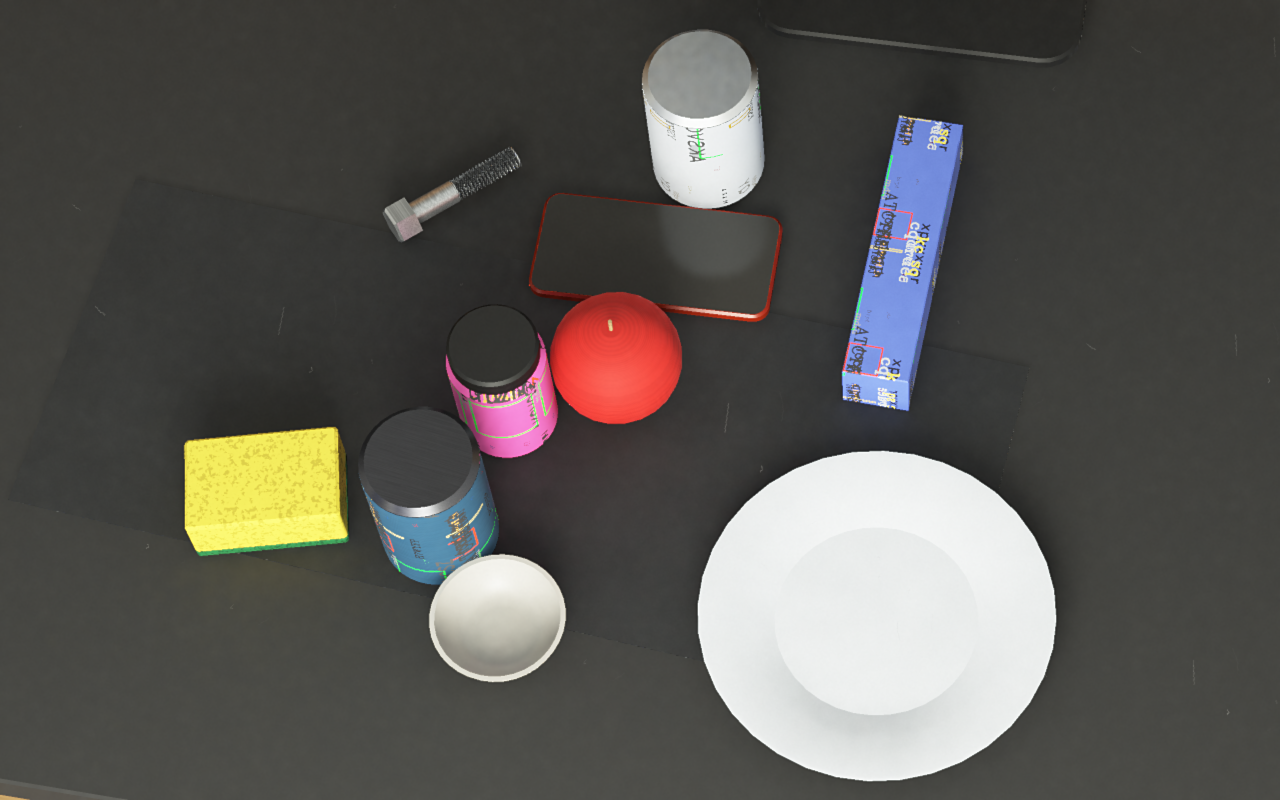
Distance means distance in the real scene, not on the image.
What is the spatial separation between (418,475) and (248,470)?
14.3 centimetres

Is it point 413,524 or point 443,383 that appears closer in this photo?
point 413,524

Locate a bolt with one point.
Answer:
(447,194)

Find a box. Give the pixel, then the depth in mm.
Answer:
(902,263), 2046 mm

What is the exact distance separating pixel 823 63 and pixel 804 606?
400 millimetres

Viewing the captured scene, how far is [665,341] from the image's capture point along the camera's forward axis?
2.007 m

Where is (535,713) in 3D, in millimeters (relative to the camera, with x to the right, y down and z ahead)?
(-64, 192, 1971)

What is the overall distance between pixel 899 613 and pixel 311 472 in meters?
0.377

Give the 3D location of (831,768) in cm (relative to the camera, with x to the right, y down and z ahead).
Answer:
(11.5, 22.1, 192.2)

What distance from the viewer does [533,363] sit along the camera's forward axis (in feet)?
6.452

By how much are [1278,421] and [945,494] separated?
0.217m

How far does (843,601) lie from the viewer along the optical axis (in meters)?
1.984

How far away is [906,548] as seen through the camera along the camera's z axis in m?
1.997

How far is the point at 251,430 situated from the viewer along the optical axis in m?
2.073

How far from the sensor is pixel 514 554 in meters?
2.019

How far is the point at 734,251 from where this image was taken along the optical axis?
6.877ft

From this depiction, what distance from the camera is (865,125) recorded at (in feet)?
7.030
